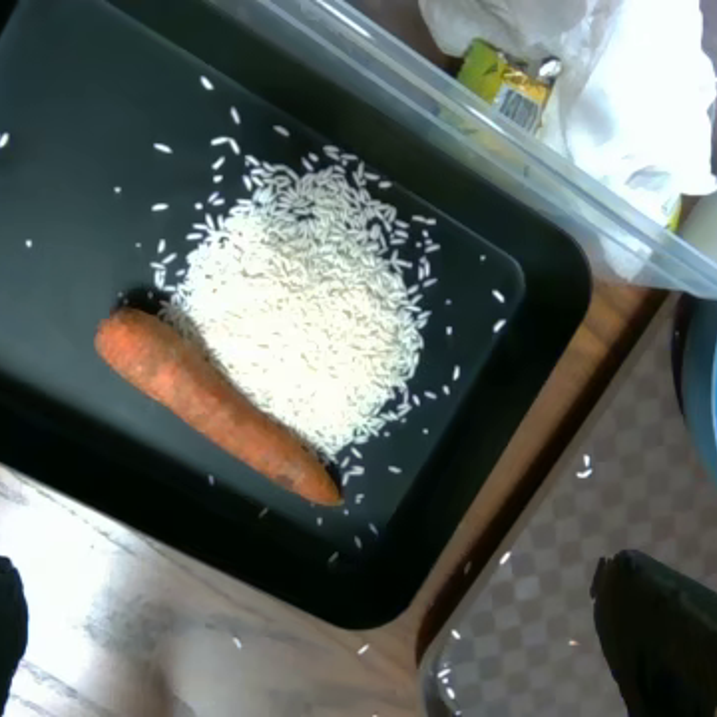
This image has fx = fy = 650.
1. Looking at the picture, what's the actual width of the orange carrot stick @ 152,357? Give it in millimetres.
around 23 mm
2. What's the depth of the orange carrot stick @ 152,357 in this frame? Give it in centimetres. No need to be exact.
around 25 cm
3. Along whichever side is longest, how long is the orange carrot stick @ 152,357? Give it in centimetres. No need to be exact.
around 12 cm
